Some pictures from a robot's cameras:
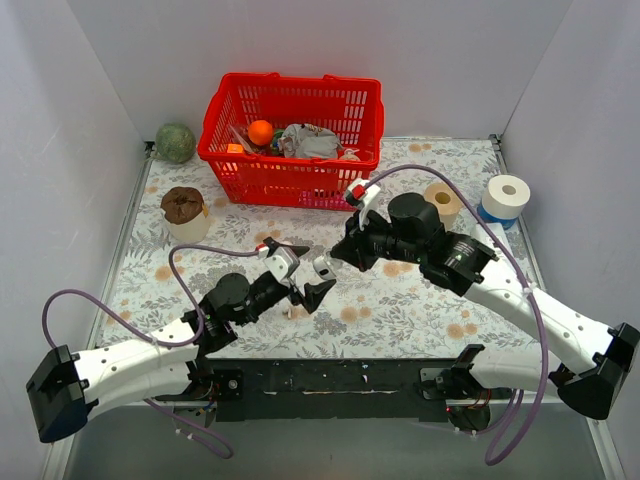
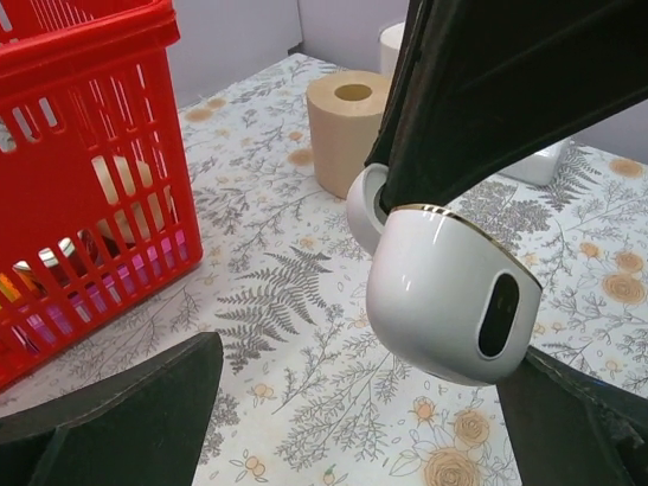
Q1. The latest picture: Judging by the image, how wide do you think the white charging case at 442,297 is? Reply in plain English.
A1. Probably around 0.039m.

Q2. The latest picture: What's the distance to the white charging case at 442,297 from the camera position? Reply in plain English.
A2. Close to 0.093m.

